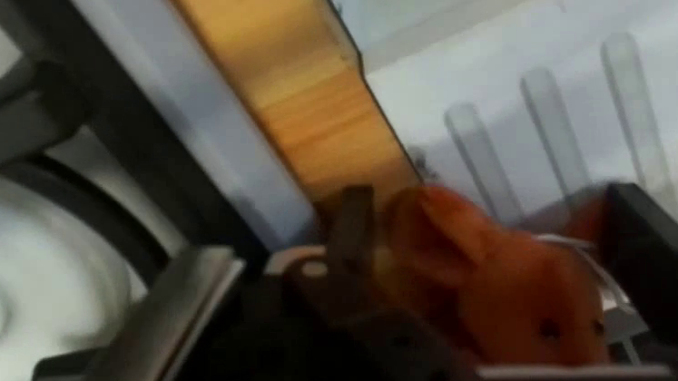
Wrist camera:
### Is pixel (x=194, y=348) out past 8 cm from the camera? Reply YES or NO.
YES

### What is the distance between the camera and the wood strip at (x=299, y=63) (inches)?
About 5.5 in.

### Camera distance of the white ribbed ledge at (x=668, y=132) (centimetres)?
I'd estimate 15.3 cm.

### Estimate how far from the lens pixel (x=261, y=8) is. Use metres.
I'd estimate 0.131 m.

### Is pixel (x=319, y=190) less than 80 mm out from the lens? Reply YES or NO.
NO

